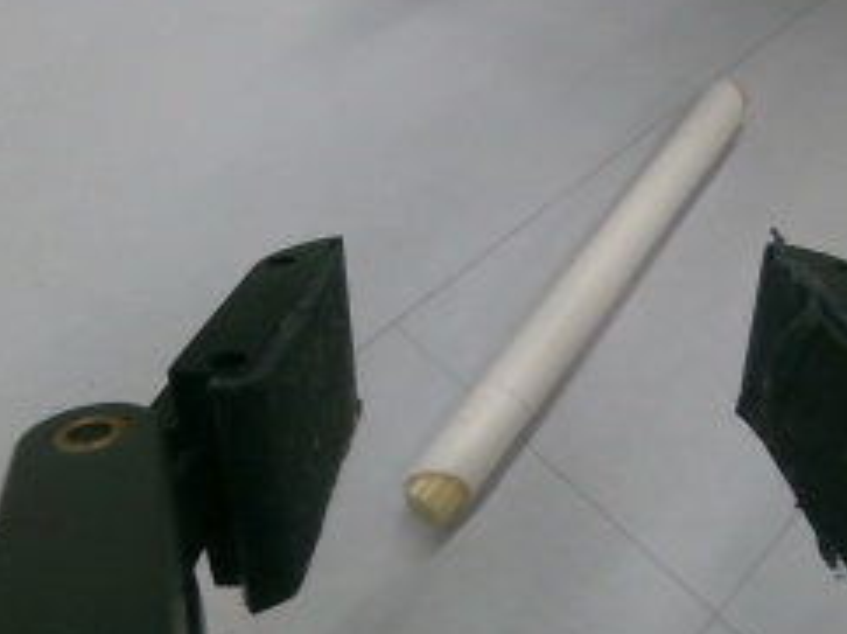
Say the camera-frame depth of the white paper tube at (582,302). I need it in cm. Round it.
17 cm.
